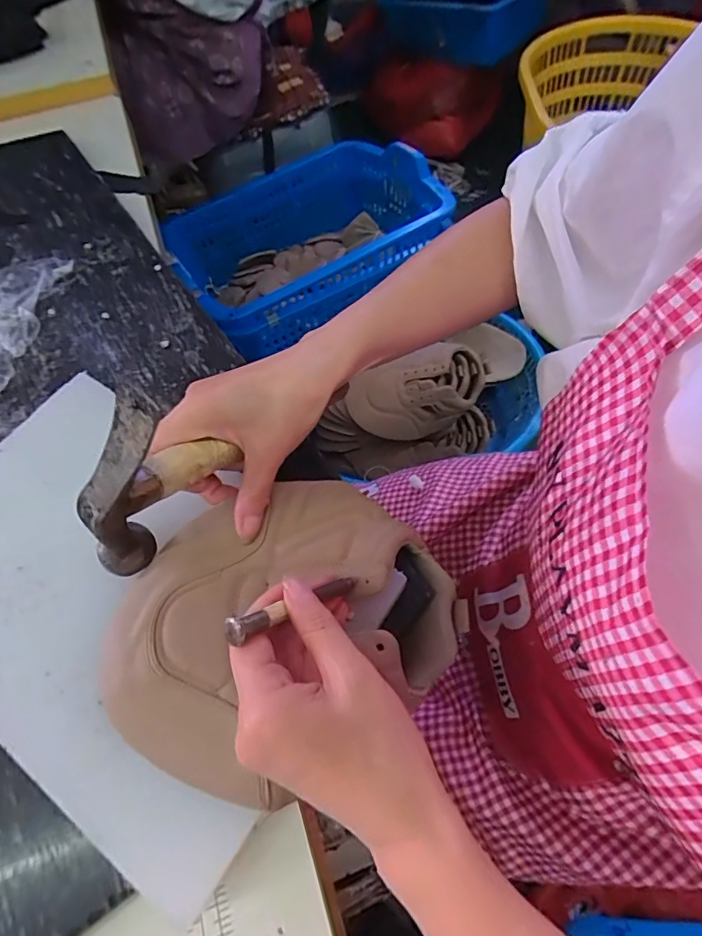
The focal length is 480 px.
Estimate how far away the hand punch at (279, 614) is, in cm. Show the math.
Edges: (225, 635), (355, 586)
True size ≈ 7.1 cm
Size in pixels = √((355 - 225)² + (635 - 586)²) = 139 px
Distance from the camera = focal length · true size / size in pixels = 480 · 7.1 / 139 = 24.5 cm
